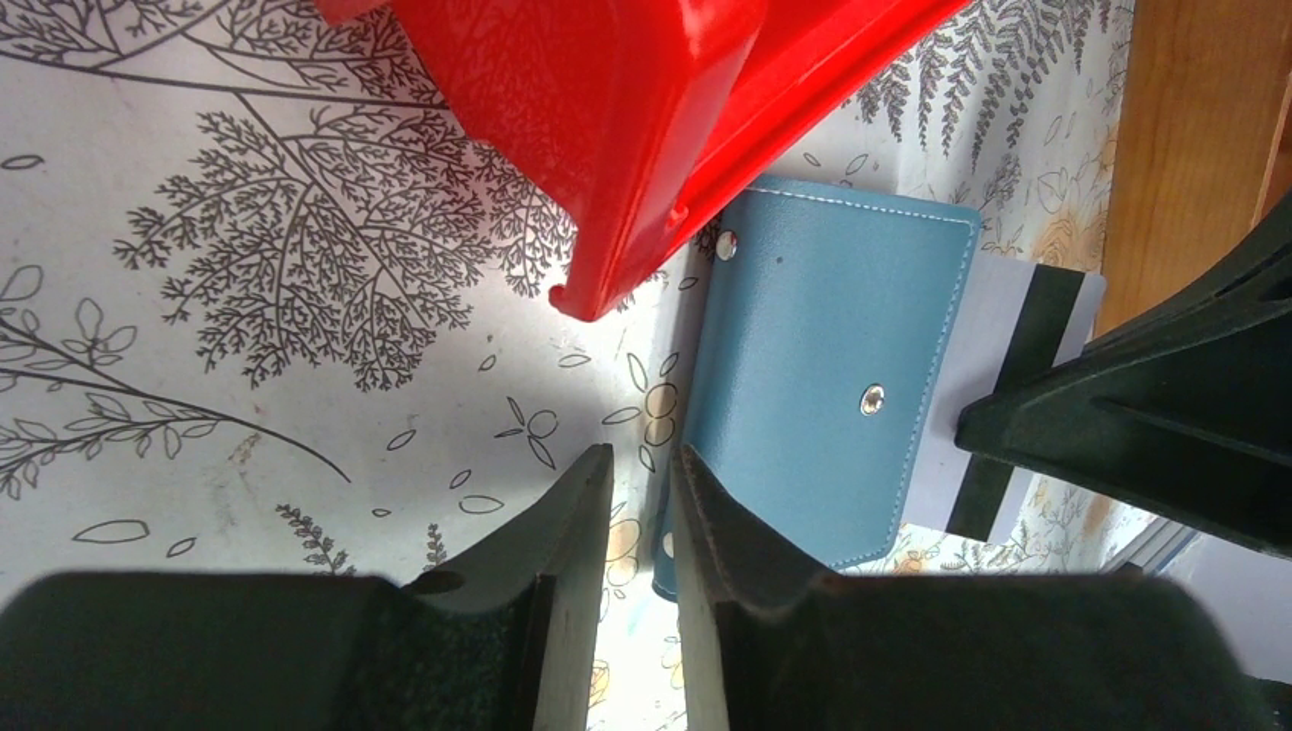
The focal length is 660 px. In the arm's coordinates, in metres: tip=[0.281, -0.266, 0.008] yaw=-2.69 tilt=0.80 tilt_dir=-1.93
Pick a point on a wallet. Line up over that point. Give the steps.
Wallet: pixel (837, 288)
Spot straight below the gripper: (622, 443)
Gap right in the picture ≈ 0.047 m
Gap up in the picture ≈ 0.034 m
Picture right, in the arm's axes = (cos(yaw), sin(yaw)) = (cos(-2.69), sin(-2.69)) = (-0.900, -0.436)
Picture up, in the arm's axes = (-sin(yaw), cos(yaw)) = (0.436, -0.900)
Move = gap right * picture right + gap up * picture up = 0.047 * (-0.900, -0.436) + 0.034 * (0.436, -0.900) = (-0.027, -0.051) m
Target = tip + move = (0.281, -0.266) + (-0.027, -0.051) = (0.254, -0.317) m
Distance to move = sqrt((-0.027)^2 + (-0.051)^2) = 0.058 m
Already lined up (within 0.02 m)? 0.058 >= 0.02, so no
